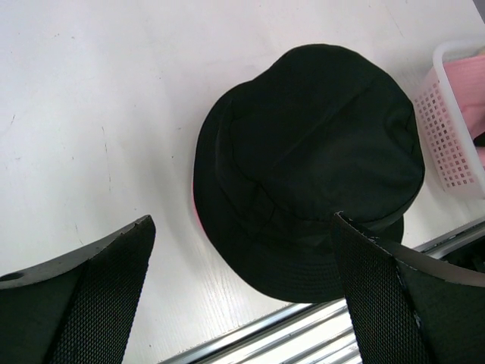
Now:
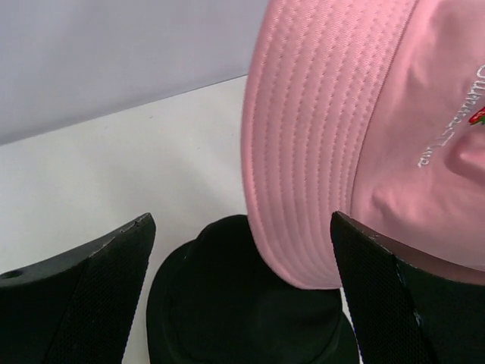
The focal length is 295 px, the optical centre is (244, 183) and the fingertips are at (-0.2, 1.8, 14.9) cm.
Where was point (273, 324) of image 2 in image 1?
[342, 169]
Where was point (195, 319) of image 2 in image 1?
[256, 139]
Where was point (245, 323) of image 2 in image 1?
[310, 158]
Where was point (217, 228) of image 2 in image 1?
[302, 48]
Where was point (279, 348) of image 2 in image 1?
[340, 194]
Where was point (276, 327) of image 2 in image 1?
[345, 174]
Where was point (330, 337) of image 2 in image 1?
[400, 204]
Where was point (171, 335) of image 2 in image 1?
[225, 149]
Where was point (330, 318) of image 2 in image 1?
[406, 188]
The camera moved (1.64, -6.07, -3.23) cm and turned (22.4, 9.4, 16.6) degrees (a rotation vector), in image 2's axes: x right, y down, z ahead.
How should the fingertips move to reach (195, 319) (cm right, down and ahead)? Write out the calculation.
Match in image 1: (256, 139)
Lens distortion: small
Without the rotation = (256, 139) rotated by (-22.4, -9.4, -16.6) degrees = (211, 260)
Parallax in y = 260 - 319 = -59 px
Pixels from centre = 260 - 183 = 77 px
Depth = (focal length * move down - pixels from centre * move ahead) / parallax = (295 * (-6.07) - 77 * (-3.23)) / (-59) = (-1790.65 - (-248.71)) / (-59) = -1541.94 / (-59) = 26.1 cm
Right of the camera = (x - centre x) * depth / focal length = (195 - 244) * 26.1 / 295 = -4.3 cm
Down from the camera = (y - centre y) * depth / focal length = (319 - 183) * 26.1 / 295 = 12.0 cm
Offset = (right, down, depth) - fingertips = (-4.3, 12.0, 26.1) - (-0.2, 1.8, 14.9) = (-4.1, 10.2, 11.2) cm
Between the fingers? no
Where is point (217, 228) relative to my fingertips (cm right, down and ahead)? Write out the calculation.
Match in image 1: (302, 48)
Lens distortion: small
Without the rotation = (302, 48) rotated by (-22.4, -9.4, -16.6) degrees = (229, 168)
Parallax in y = 168 - 228 = -60 px
Pixels from centre = 168 - 183 = -15 px
Depth = (focal length * move down - pixels from centre * move ahead) / parallax = (295 * (-6.07) - (-15) * (-3.23)) / (-60) = (-1790.65 - 48.45) / (-60) = -1839.1 / (-60) = 30.7 cm
Right of the camera = (x - centre x) * depth / focal length = (217 - 244) * 30.7 / 295 = -2.8 cm
Down from the camera = (y - centre y) * depth / focal length = (228 - 183) * 30.7 / 295 = 4.7 cm
Offset = (right, down, depth) - fingertips = (-2.8, 4.7, 30.7) - (-0.2, 1.8, 14.9) = (-2.6, 2.9, 15.8) cm
Between the fingers? no
